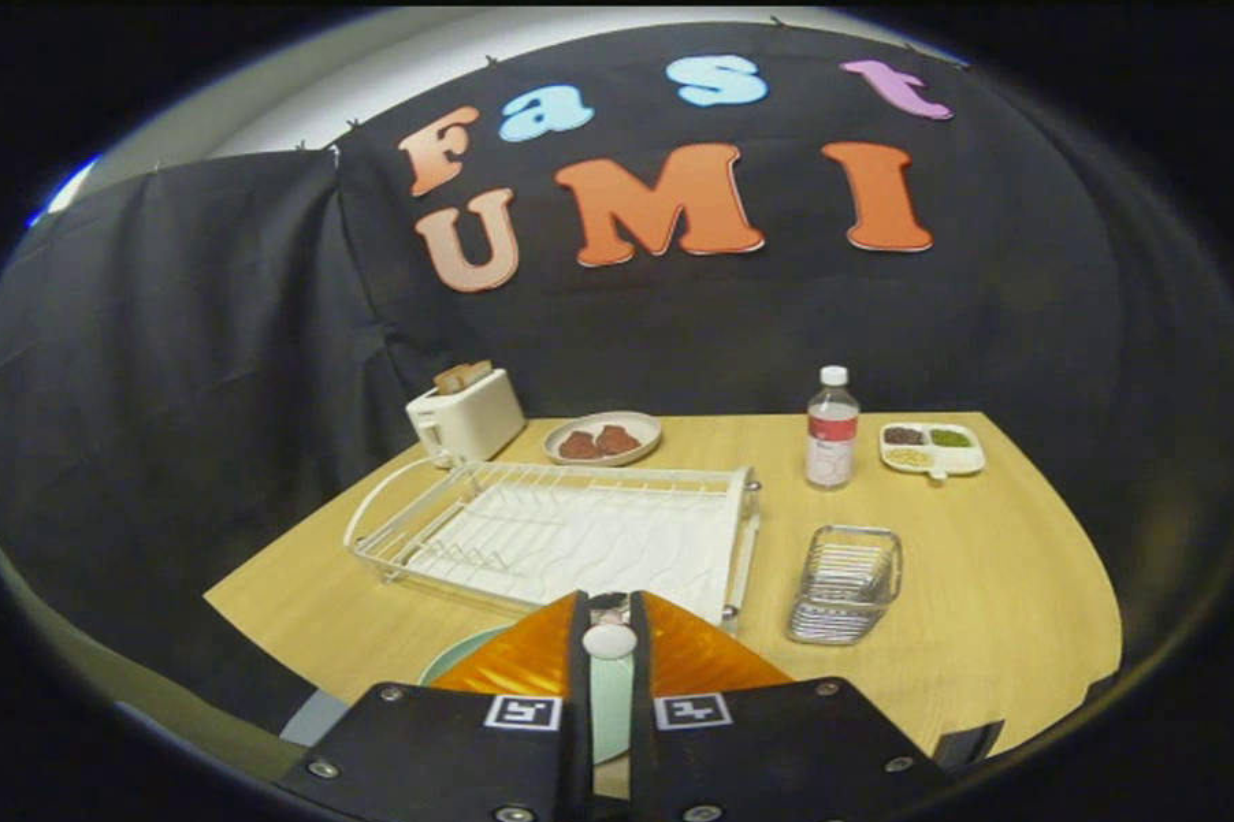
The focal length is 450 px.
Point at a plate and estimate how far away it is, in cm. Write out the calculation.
Position in the image: (642, 427)
Opposite edges: (546, 438), (660, 438)
Apparent size = 660 − 546 = 114 px
Physical size ≈ 19.5 cm
Distance = focal length × physical size ÷ apparent size = 450 × 19.5 ÷ 114 = 77.0 cm
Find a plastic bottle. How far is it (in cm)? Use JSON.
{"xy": [831, 406], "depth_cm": 44.7}
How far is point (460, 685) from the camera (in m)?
0.083
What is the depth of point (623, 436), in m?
0.718
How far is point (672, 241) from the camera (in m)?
0.661
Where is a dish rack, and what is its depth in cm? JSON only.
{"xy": [520, 532], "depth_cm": 53.5}
